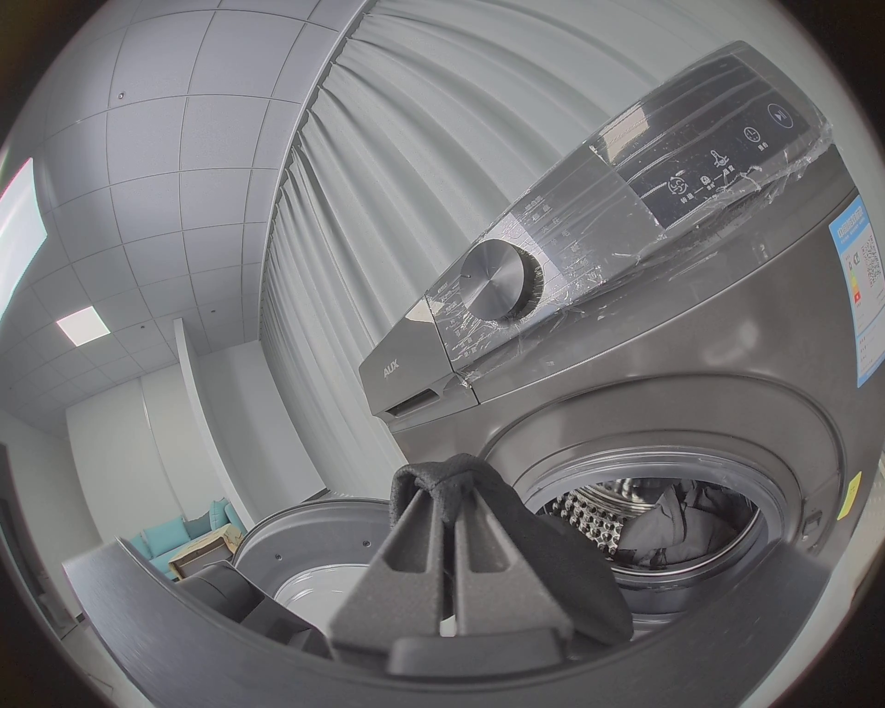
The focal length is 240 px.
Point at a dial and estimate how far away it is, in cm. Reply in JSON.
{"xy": [494, 280], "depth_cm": 16.7}
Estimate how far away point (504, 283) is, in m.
0.161
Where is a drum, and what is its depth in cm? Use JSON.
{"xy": [589, 521], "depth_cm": 43.3}
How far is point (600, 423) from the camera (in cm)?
16.8
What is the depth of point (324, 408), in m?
2.060
